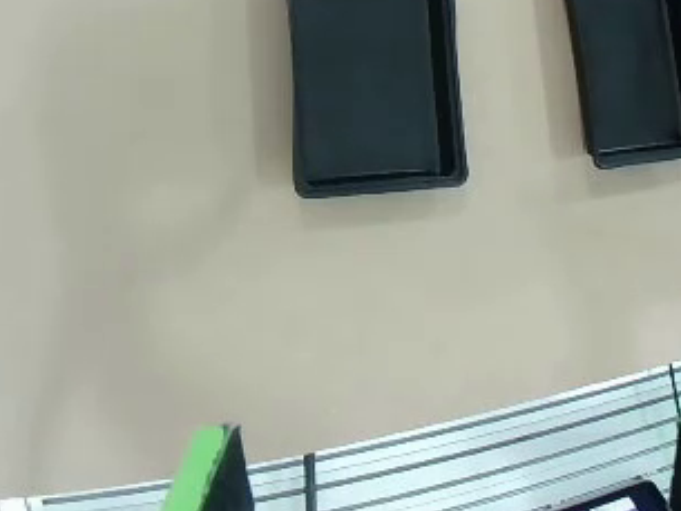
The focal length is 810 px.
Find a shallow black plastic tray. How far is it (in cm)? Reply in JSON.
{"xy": [378, 126], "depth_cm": 64.1}
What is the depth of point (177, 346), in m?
0.579
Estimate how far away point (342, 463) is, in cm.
76.8
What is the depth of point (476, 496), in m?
0.823
